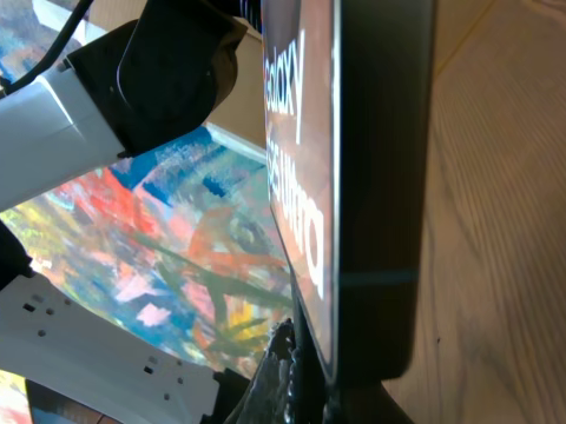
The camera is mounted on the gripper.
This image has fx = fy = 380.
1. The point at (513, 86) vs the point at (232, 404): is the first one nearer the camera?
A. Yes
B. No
B
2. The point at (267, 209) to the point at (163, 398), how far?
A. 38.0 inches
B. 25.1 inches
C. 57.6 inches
B
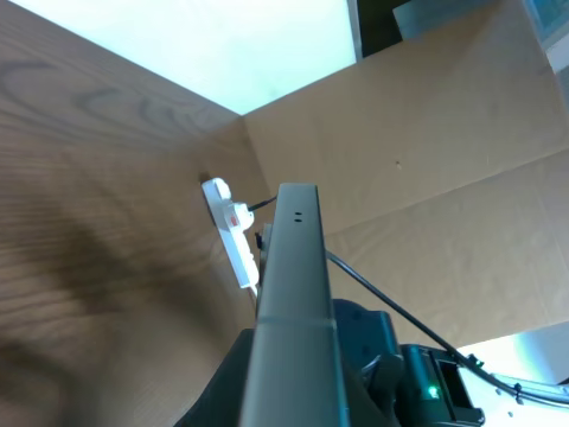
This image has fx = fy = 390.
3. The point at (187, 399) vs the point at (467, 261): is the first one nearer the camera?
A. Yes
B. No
A
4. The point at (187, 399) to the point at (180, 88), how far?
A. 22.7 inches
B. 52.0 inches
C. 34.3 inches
A
